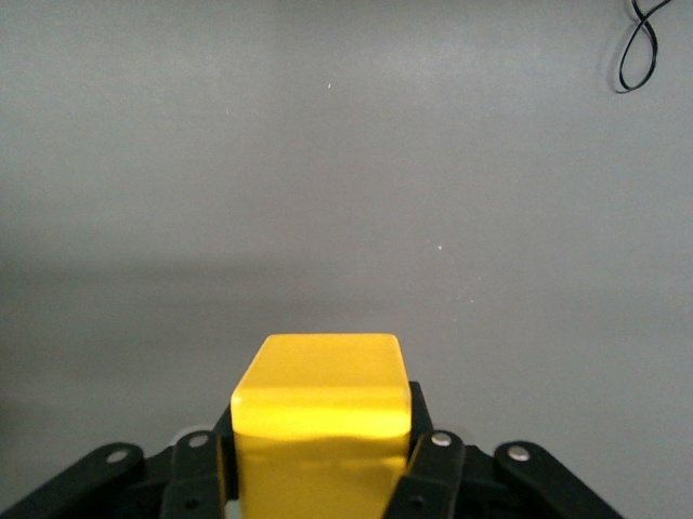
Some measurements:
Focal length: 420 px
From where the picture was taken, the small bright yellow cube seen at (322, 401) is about 10.8 cm away.
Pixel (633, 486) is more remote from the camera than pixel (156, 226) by 10.7 cm.
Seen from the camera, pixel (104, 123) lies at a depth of 49.0 cm.
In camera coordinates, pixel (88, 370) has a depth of 58.3 cm.
